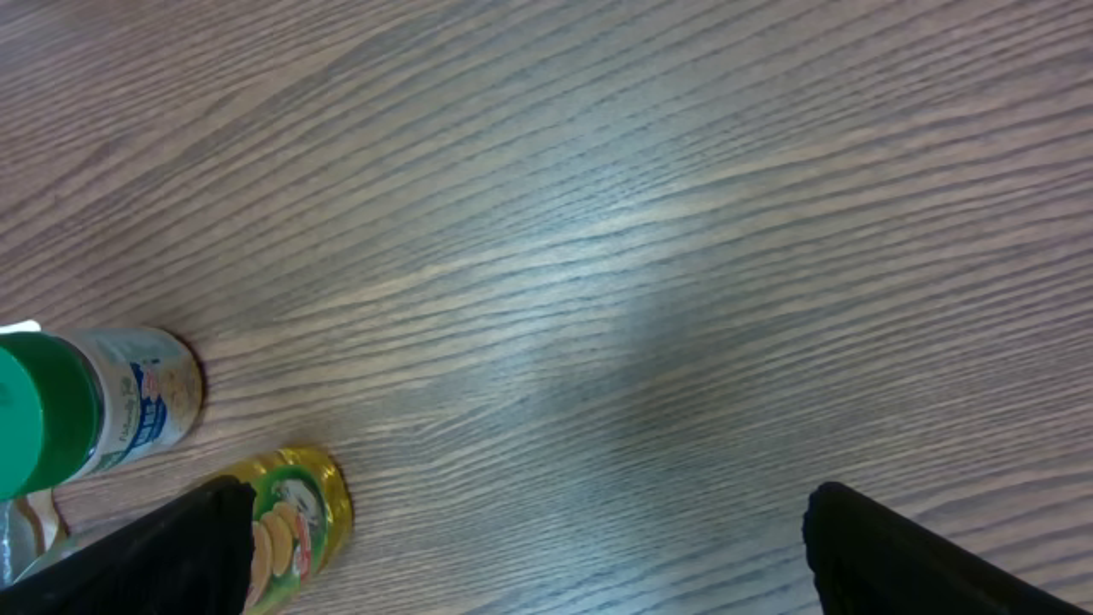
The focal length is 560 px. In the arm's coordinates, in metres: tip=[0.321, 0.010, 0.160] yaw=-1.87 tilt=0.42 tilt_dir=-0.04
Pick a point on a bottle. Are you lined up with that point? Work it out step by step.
Bottle: at (99, 385)
Going straight down, the gripper lands at: (583, 371)
Gap right in the picture ≈ -0.199 m
Gap up in the picture ≈ -0.003 m
Picture right, in the arm's axes = (cos(yaw), sin(yaw)) = (cos(-1.87), sin(-1.87)) = (-0.295, -0.956)
Picture up, in the arm's axes = (-sin(yaw), cos(yaw)) = (0.956, -0.295)
Move = gap right × picture right + gap up × picture up = -0.199 × (-0.295, -0.956) + (-0.003) × (0.956, -0.295) = (0.056, 0.191) m
New position = tip + move = (0.321, 0.010) + (0.056, 0.191) = (0.377, 0.201) m
Length of the move = √(0.056² + 0.191²) = 0.199 m
Lined up (within 0.02 m)? 0.199 ≥ 0.02, so no
